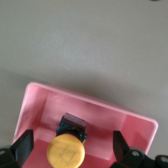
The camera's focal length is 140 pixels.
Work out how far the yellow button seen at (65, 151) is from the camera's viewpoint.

~5.3 in

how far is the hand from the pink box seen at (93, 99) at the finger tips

~1.9 in

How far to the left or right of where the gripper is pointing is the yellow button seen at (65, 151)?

Left: 0.3 in

